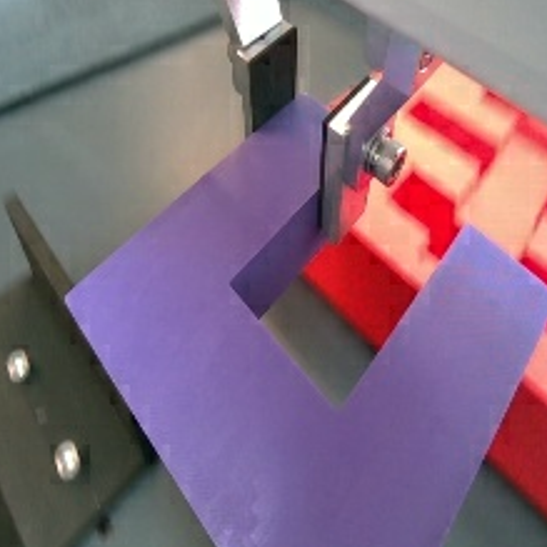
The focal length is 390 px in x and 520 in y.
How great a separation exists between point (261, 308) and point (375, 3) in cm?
8.6

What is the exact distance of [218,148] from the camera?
1.047 feet

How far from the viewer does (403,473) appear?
95 millimetres

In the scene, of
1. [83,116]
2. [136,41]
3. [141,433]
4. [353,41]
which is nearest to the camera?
[141,433]

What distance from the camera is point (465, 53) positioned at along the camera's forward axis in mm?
64

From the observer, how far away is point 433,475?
9.4cm

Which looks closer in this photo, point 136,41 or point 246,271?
point 246,271

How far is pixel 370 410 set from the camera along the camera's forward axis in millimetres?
102

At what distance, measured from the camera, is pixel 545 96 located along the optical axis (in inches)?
2.31

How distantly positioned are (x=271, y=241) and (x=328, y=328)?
0.122 meters

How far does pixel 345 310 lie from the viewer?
0.779ft

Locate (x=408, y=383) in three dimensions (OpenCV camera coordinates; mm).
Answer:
(37, 22, 105)

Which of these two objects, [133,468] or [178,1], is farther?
[178,1]

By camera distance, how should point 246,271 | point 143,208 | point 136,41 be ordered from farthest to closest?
1. point 136,41
2. point 143,208
3. point 246,271

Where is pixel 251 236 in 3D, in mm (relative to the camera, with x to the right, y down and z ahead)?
(-7, -9, 127)

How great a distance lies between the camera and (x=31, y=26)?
1.082 ft

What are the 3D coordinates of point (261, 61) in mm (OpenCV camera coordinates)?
(-4, -56, 135)

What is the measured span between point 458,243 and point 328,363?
11.4 cm

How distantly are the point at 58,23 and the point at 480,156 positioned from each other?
359 millimetres

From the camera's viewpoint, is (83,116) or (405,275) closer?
(405,275)

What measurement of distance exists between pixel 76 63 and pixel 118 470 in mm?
286

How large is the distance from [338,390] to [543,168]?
0.190 meters

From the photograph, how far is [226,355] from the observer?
10.8 cm
